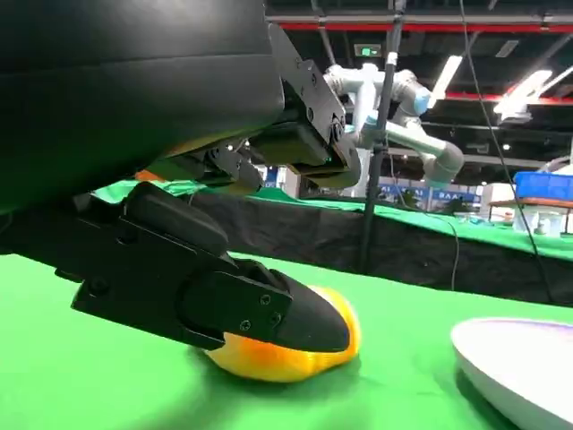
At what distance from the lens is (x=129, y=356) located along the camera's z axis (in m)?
0.200

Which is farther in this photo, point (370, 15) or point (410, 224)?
point (370, 15)

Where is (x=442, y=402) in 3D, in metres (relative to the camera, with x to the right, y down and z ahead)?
(0.081, 0.100, 0.187)

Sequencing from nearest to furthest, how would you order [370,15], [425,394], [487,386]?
[487,386], [425,394], [370,15]

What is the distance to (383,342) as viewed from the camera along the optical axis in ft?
0.878

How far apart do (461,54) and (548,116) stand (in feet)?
5.528

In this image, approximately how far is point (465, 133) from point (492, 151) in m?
0.541

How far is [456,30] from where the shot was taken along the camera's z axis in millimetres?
4530

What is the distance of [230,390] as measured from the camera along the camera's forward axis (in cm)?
17.7

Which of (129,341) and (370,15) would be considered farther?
(370,15)

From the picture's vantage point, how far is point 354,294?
0.410 meters

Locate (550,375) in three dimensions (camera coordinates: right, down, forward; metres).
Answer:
(0.167, 0.103, 0.225)

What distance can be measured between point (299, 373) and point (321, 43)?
537.6cm

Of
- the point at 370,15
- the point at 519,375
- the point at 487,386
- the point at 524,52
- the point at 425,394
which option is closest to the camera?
the point at 487,386

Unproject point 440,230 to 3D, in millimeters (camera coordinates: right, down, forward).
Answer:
(379, 36, 893)

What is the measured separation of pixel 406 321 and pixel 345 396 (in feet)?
0.546

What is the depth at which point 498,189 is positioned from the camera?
1876 millimetres

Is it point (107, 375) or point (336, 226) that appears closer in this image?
point (107, 375)

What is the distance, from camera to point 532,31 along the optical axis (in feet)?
14.344

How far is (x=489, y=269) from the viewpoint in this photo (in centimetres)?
87.2

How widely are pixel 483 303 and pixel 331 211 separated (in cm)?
55.4

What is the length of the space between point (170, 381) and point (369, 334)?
0.161 m

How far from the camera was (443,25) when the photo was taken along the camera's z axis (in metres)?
4.472
